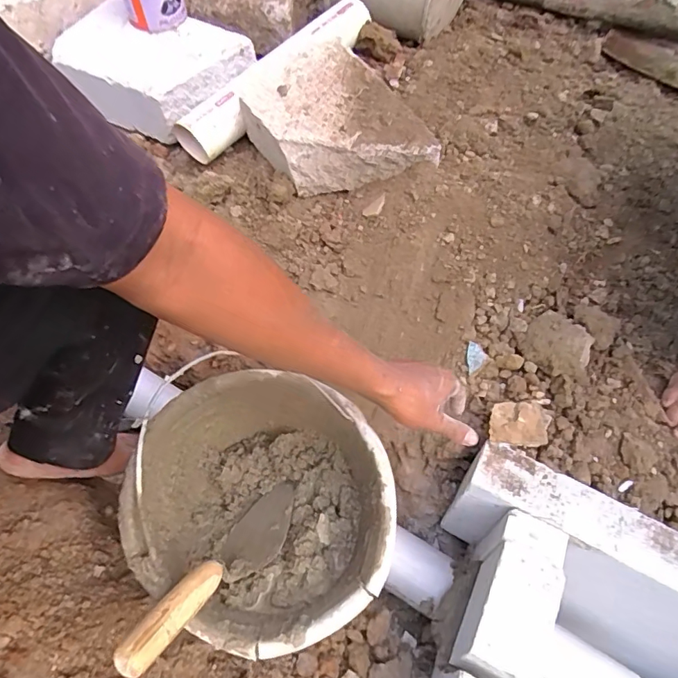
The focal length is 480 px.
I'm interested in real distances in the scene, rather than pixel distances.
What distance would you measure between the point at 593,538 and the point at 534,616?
0.127 m

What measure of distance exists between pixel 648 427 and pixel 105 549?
0.744 meters

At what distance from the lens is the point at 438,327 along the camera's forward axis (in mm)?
730

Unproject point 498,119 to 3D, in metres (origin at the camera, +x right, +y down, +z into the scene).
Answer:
(0.266, -0.364, 0.809)

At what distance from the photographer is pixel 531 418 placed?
65.5 centimetres

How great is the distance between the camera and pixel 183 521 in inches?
23.67

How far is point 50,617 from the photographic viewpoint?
1.660ft

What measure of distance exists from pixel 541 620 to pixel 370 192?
616 mm

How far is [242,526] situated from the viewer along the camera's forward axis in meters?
0.617

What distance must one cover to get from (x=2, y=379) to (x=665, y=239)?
3.017 feet

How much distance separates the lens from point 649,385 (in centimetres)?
71.3

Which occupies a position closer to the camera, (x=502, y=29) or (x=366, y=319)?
(x=366, y=319)

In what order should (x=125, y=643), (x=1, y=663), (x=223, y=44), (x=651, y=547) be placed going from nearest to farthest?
1. (x=125, y=643)
2. (x=1, y=663)
3. (x=651, y=547)
4. (x=223, y=44)

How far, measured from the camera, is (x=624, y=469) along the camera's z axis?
638mm

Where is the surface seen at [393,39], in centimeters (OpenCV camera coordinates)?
(9.7, -53.2, 86.4)

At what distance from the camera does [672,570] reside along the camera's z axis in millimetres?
560

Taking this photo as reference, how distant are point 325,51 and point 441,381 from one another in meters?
0.548

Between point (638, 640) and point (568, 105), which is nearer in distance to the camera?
point (638, 640)

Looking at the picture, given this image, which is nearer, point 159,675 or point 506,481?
point 159,675

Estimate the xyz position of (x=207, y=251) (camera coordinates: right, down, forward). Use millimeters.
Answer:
(-88, -58, 324)

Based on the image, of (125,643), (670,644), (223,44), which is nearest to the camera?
(125,643)

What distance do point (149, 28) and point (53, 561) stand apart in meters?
0.785

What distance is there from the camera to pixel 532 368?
2.282 feet
